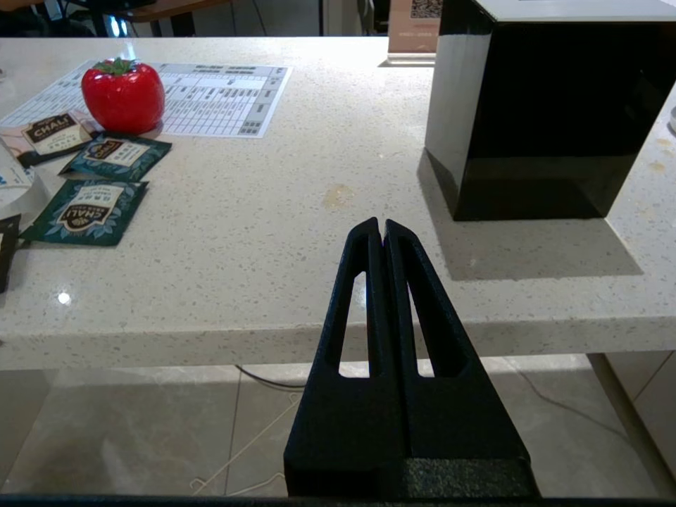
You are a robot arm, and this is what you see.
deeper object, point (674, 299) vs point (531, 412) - Point (531, 412).
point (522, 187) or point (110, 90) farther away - Point (110, 90).
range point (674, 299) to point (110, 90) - 523 millimeters.
